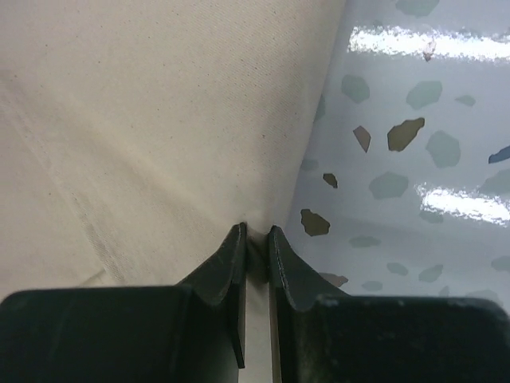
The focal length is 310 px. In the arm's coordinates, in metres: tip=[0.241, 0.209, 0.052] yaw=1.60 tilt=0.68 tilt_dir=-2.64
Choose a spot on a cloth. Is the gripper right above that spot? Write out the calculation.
Cloth: pixel (156, 117)
Where the gripper would land: (258, 234)
Gap right in the image: about -0.075 m
Gap up in the image: about 0.052 m
Image right, in the arm's axes = (cos(yaw), sin(yaw)) = (cos(1.60), sin(1.60)) = (-0.029, 1.000)
Image up, in the arm's axes = (-sin(yaw), cos(yaw)) = (-1.000, -0.029)
Move = gap right * image right + gap up * image up = -0.075 * (-0.029, 1.000) + 0.052 * (-1.000, -0.029) = (-0.050, -0.077) m
Target = tip + move = (0.241, 0.209) + (-0.050, -0.077) = (0.191, 0.132) m
Length of the move = sqrt((-0.050)^2 + (-0.077)^2) = 0.092 m
Lined up (within 0.02 m)? 0.092 >= 0.02, so no
